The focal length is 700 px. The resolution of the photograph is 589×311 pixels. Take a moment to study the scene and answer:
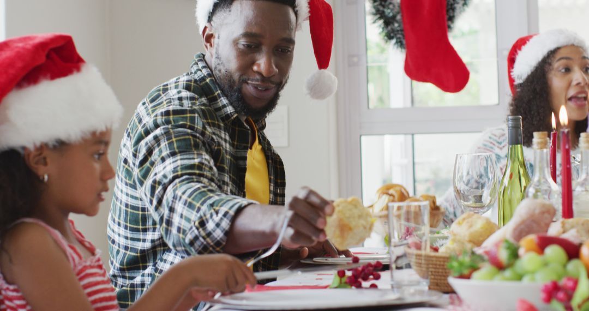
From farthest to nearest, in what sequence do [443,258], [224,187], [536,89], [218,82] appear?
[536,89]
[218,82]
[224,187]
[443,258]

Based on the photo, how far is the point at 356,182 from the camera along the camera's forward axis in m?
3.19

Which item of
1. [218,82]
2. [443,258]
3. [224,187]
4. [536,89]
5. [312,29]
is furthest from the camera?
[536,89]

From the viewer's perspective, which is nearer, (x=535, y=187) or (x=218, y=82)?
(x=535, y=187)

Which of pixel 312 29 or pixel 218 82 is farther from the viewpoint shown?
pixel 312 29

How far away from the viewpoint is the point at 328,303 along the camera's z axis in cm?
80

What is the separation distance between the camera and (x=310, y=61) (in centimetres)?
292

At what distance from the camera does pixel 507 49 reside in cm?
316

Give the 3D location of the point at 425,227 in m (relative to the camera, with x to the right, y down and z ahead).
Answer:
(0.17, 0.09, 0.90)

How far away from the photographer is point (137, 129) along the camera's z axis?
4.69ft

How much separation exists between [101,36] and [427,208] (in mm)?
2255

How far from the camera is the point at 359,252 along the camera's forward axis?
1.66m

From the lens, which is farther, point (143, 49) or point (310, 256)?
point (143, 49)

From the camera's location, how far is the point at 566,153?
105cm

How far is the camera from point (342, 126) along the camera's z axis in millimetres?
3188

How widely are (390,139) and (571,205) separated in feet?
7.06

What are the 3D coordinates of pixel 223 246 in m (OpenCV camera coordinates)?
(-0.12, 0.15, 1.13)

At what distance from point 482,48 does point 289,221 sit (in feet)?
8.21

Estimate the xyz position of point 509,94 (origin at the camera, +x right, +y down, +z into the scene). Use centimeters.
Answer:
(97, -28, 314)

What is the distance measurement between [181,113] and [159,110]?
0.04 m

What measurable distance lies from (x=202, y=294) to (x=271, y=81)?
888 millimetres

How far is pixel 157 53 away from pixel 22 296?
2.11 metres

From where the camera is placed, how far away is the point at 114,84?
2912mm
